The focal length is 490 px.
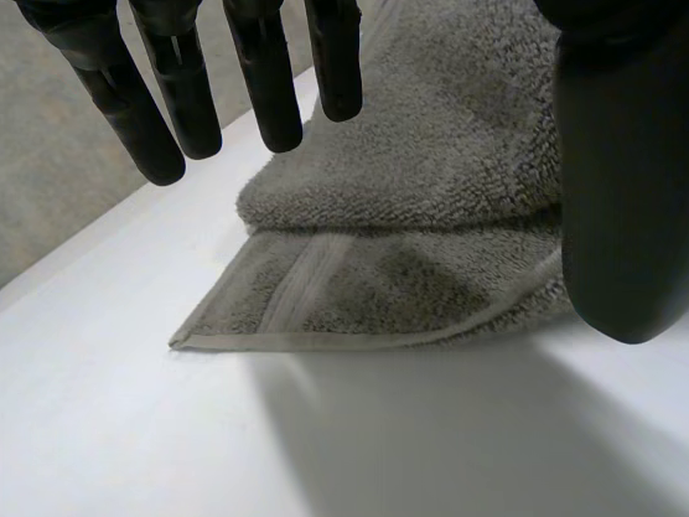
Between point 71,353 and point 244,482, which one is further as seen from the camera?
point 71,353

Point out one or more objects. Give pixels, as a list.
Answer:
- cloth (434, 203)

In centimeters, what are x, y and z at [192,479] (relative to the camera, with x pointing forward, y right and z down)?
(19.0, -6.0, 8.7)

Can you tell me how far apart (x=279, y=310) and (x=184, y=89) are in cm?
13.2

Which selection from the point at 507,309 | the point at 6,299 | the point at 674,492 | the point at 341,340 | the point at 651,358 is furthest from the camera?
the point at 6,299

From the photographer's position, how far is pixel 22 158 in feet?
2.111

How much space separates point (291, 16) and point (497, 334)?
678 millimetres

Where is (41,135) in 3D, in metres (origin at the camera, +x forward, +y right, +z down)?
(0.643, -0.408, -0.166)

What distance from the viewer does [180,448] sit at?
0.207 m

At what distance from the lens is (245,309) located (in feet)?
0.845

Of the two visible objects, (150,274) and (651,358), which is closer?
(651,358)

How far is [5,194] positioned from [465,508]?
2.402ft

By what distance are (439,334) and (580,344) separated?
0.049 metres

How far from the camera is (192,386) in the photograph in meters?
0.237

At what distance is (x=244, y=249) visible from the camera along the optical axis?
1.059ft

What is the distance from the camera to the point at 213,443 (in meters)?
0.200

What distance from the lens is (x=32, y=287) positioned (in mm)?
580

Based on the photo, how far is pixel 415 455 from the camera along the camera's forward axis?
153mm
